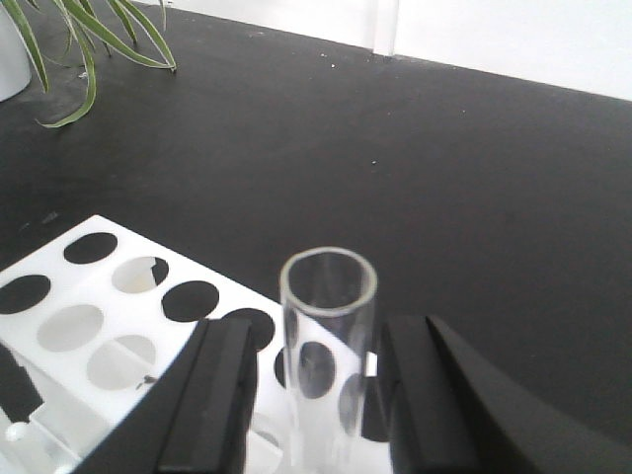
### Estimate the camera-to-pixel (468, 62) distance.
About 67.7 centimeters from the camera.

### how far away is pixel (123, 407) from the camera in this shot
Estimated at 17.7 centimeters.

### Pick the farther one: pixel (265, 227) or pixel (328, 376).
It's pixel (265, 227).

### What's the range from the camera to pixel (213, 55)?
I'd estimate 72.7 centimeters.

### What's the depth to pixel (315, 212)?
Its depth is about 42.8 centimeters.

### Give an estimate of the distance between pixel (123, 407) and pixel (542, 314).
~27.9 centimeters

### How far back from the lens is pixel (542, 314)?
Depth: 34.0 centimeters.

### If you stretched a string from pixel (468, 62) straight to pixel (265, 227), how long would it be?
I get 43.1 centimeters.

